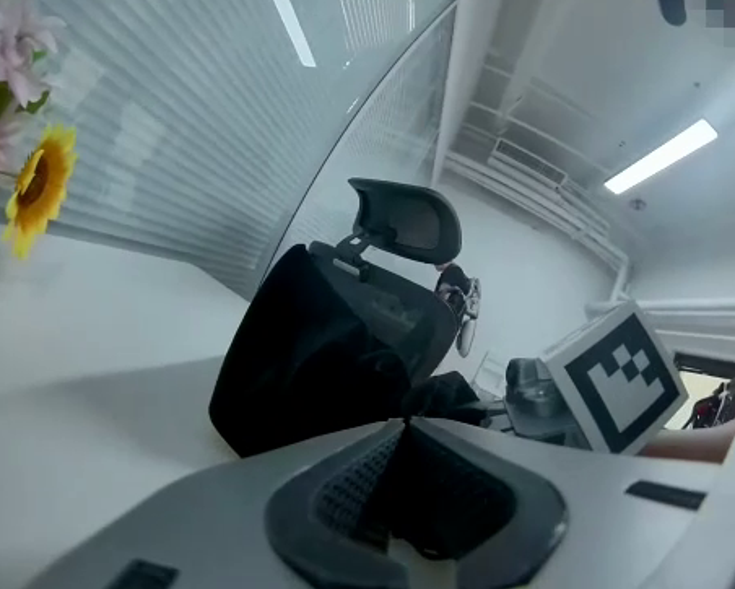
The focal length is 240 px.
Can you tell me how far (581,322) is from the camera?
2.53 m

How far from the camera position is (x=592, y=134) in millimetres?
1623

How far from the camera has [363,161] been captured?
3.268 feet

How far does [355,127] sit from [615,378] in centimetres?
96.2

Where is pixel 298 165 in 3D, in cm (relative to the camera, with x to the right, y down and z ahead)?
(-21.0, -37.6, 66.5)

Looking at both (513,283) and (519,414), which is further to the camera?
(513,283)

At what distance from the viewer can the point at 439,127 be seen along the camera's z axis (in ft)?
5.85

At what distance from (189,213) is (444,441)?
0.58 m

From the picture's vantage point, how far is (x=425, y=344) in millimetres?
474

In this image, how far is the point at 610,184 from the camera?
153.9 cm

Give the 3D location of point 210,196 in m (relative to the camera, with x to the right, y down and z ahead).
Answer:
(-0.344, -0.209, 0.473)

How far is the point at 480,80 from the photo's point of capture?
196.1 centimetres

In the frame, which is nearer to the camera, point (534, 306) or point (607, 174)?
point (607, 174)

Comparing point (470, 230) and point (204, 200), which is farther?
point (470, 230)

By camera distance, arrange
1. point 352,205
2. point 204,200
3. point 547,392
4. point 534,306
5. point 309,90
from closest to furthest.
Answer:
point 547,392 < point 204,200 < point 309,90 < point 352,205 < point 534,306

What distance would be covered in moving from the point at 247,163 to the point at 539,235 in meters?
3.37

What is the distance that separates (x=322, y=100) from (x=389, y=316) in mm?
625

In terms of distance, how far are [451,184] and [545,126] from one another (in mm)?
1374

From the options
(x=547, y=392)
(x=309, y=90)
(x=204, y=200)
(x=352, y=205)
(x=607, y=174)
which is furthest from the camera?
(x=607, y=174)

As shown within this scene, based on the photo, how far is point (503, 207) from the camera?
9.194ft

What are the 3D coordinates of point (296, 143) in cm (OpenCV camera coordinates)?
(-20.4, -41.1, 60.8)

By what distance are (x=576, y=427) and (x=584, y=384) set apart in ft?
0.07

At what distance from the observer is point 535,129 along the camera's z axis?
73.68 inches
